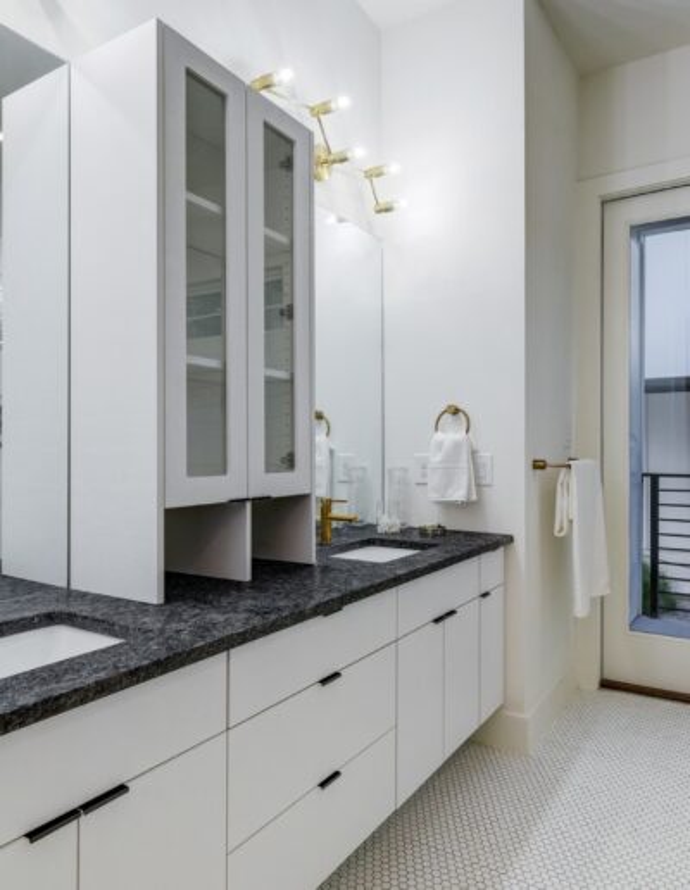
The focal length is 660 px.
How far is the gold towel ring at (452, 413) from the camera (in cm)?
268.0
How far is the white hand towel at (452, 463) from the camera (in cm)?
259.4
